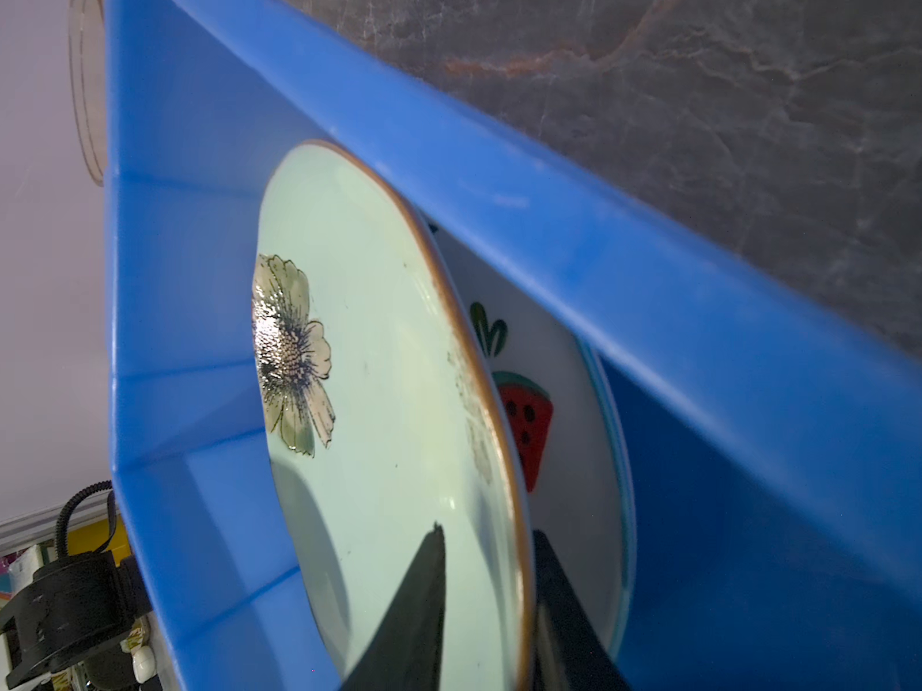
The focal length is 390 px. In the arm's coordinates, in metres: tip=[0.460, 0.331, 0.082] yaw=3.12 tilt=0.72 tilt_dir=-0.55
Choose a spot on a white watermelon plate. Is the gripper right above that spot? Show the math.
White watermelon plate: pixel (558, 418)
Where the gripper would land: (534, 502)
Gap right in the image ~ 0.005 m
Gap up in the image ~ 0.024 m
Image right, in the arm's axes = (cos(yaw), sin(yaw)) = (cos(3.12), sin(3.12)) = (-1.000, 0.022)
Image up, in the arm's axes = (-sin(yaw), cos(yaw)) = (-0.022, -1.000)
Move = gap right * image right + gap up * image up = 0.005 * (-1.000, 0.022) + 0.024 * (-0.022, -1.000) = (-0.006, -0.024) m
Goal = tip + move = (0.460, 0.331) + (-0.006, -0.024) = (0.454, 0.307) m
Distance to move = sqrt((-0.006)**2 + (-0.024)**2) = 0.025 m
Lined up (within 0.02 m)? 0.025 >= 0.02, so no
